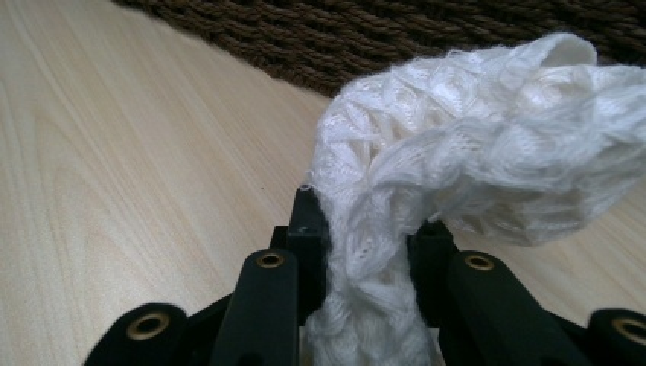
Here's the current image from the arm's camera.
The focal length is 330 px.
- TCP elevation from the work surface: 47 millimetres
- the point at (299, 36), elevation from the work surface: 33 millimetres
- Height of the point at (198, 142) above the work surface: 0 millimetres
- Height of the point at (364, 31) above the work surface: 48 millimetres
